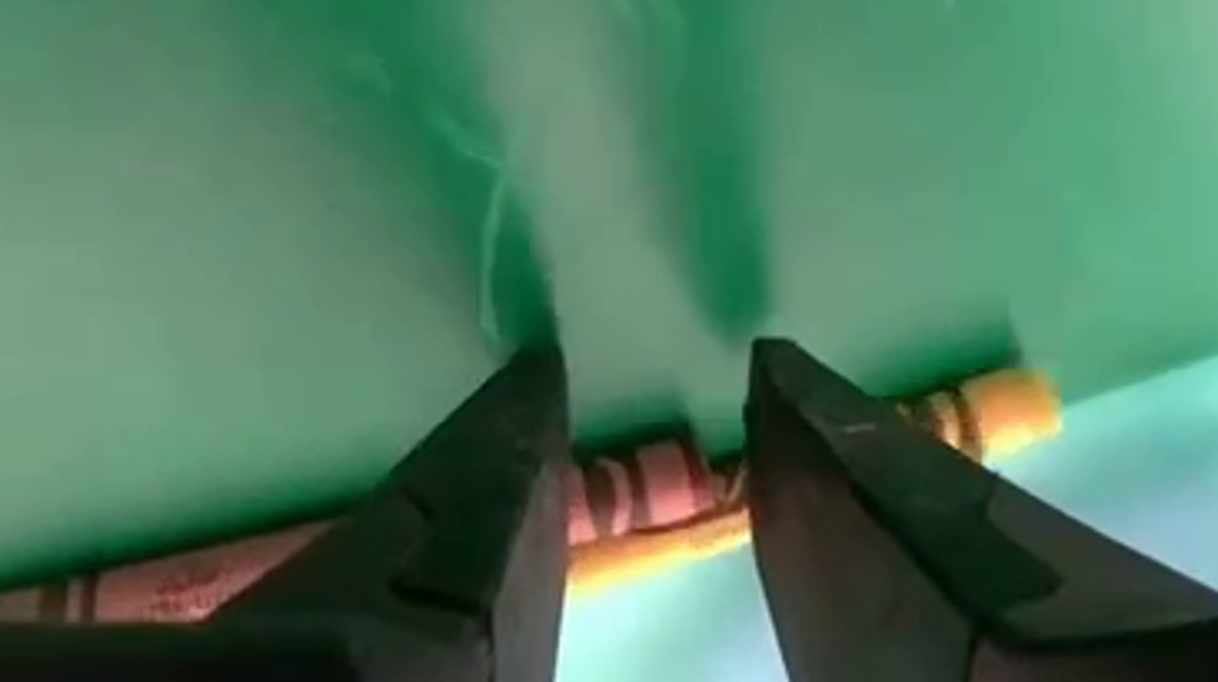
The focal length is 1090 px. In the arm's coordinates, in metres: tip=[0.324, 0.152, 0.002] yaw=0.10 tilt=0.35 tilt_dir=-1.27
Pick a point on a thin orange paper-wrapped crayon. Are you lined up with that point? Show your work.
Thin orange paper-wrapped crayon: at (650, 507)
Where the gripper would land: (673, 364)
Offset right in the image ≈ -0.002 m
Offset up in the image ≈ -0.014 m
Image right, in the arm's axes = (cos(yaw), sin(yaw)) = (cos(0.10), sin(0.10)) = (0.995, 0.100)
Image up, in the arm's axes = (-sin(yaw), cos(yaw)) = (-0.100, 0.995)
Move = offset right × image right + offset up × image up = -0.002 × (0.995, 0.100) + (-0.014) × (-0.100, 0.995) = (-0.001, -0.014) m
Goal = tip + move = (0.324, 0.152) + (-0.001, -0.014) = (0.323, 0.138) m
Length of the move = √((-0.001)² + (-0.014)²) = 0.014 m
Lined up (within 0.02 m)? 0.014 < 0.02, so yes
